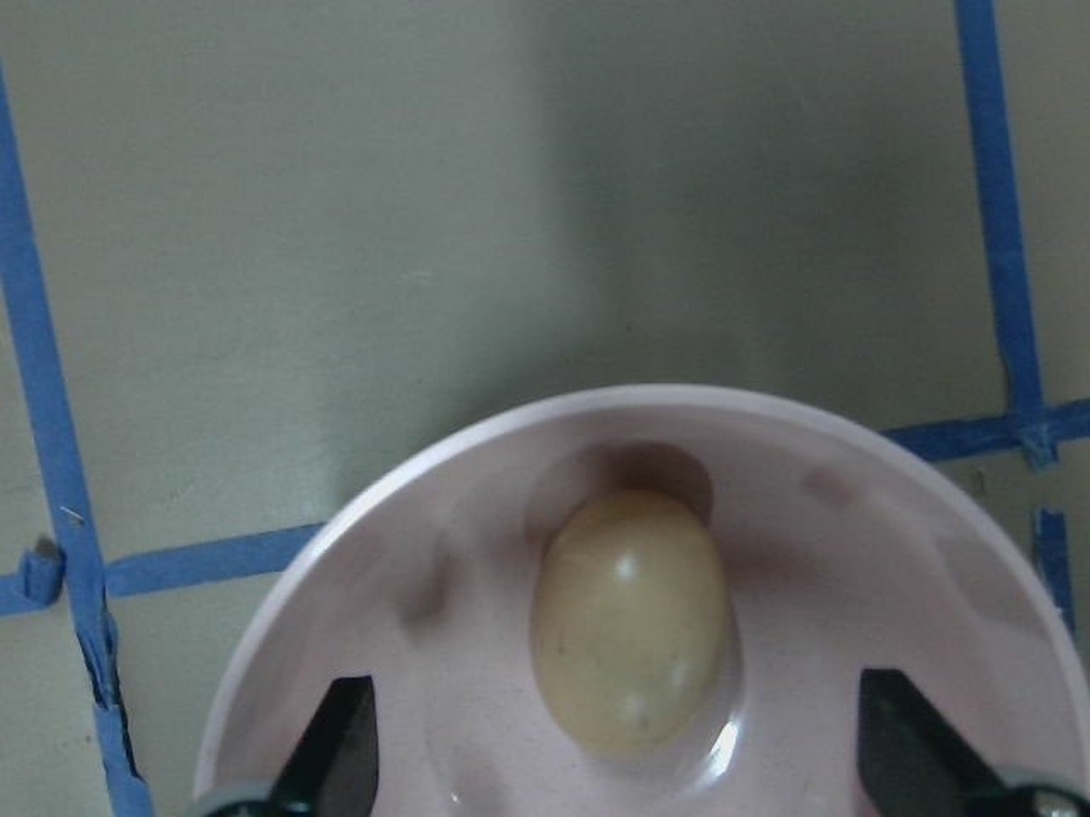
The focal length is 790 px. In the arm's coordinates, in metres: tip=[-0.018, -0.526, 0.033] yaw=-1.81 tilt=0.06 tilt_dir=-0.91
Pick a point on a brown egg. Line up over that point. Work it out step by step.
Brown egg: pixel (632, 622)
Spot straight below the gripper: (610, 693)
Gap right in the picture ≈ 0.005 m
Gap up in the picture ≈ 0.015 m
Picture right, in the arm's axes = (cos(yaw), sin(yaw)) = (cos(-1.81), sin(-1.81)) = (-0.237, -0.972)
Picture up, in the arm's axes = (-sin(yaw), cos(yaw)) = (0.972, -0.237)
Move = gap right × picture right + gap up × picture up = 0.005 × (-0.237, -0.972) + 0.015 × (0.972, -0.237) = (0.013, -0.008) m
Goal = tip + move = (-0.018, -0.526) + (0.013, -0.008) = (-0.005, -0.534) m
Distance to move = √(0.013² + (-0.008)²) = 0.015 m
Lined up before the move (within 0.02 m)? 0.015 < 0.02, so yes
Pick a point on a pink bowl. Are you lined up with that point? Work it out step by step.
Pink bowl: pixel (426, 528)
Spot straight below the gripper: (610, 693)
Gap right in the picture ≈ -0.038 m
Gap up in the picture ≈ 0.032 m
Picture right, in the arm's axes = (cos(yaw), sin(yaw)) = (cos(-1.81), sin(-1.81)) = (-0.237, -0.972)
Picture up, in the arm's axes = (-sin(yaw), cos(yaw)) = (0.972, -0.237)
Move = gap right × picture right + gap up × picture up = -0.038 × (-0.237, -0.972) + 0.032 × (0.972, -0.237) = (0.040, 0.029) m
Goal = tip + move = (-0.018, -0.526) + (0.040, 0.029) = (0.022, -0.497) m
Distance to move = √(0.040² + 0.029²) = 0.049 m
Lined up (within 0.02 m)? 0.049 ≥ 0.02, so no
